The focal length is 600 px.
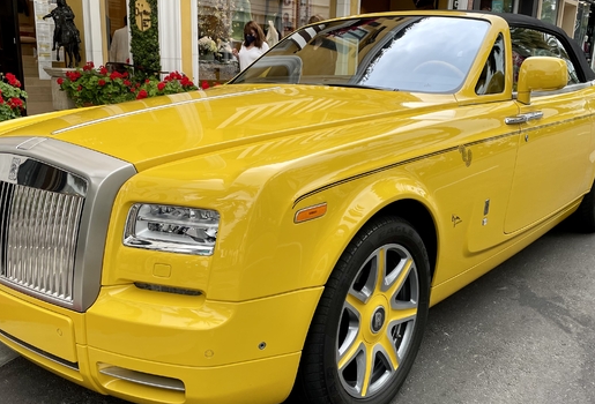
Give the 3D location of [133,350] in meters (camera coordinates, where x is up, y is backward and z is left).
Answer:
(-0.47, -1.88, 0.52)

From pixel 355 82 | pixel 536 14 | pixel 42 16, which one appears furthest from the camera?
pixel 536 14

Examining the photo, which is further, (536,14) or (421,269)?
(536,14)

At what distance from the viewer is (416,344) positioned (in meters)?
2.67

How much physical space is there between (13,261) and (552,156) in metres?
3.06

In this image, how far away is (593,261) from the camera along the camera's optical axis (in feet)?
14.9

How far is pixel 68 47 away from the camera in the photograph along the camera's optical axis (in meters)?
9.77

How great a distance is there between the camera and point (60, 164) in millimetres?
2003

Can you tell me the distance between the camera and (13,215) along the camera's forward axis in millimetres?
2178

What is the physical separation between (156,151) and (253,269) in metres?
0.55

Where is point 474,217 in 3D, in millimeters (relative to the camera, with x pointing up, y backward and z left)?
(-76, -2922, -859)

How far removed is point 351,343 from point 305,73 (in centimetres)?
184

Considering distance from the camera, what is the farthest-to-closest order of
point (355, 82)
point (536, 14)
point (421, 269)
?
point (536, 14) → point (355, 82) → point (421, 269)

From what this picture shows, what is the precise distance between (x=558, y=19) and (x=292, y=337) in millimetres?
22825

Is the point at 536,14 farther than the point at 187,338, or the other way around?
the point at 536,14

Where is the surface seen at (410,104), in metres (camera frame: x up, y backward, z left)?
(0.46, -2.85, -0.54)

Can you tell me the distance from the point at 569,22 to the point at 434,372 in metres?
23.9

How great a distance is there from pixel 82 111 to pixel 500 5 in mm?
18830

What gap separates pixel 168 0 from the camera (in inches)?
334

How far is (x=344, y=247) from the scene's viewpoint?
2106 millimetres

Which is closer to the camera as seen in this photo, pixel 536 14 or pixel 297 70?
pixel 297 70

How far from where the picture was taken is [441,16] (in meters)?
3.63

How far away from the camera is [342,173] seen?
215cm
